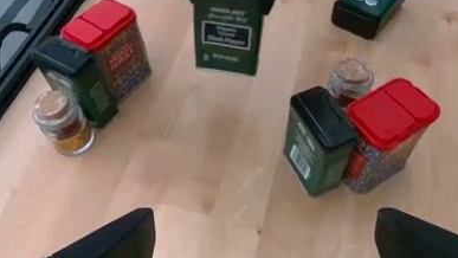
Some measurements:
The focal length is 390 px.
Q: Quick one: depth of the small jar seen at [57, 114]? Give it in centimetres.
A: 34.0 cm from the camera.
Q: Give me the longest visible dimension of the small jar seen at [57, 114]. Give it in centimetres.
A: Approximately 6.5 cm.
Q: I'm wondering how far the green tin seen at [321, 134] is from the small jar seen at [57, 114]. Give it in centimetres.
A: My estimate is 22.9 cm.
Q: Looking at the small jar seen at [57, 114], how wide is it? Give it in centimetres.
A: Probably around 3.7 cm.
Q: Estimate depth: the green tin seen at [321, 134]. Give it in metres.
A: The green tin seen at [321, 134] sits about 0.285 m away.
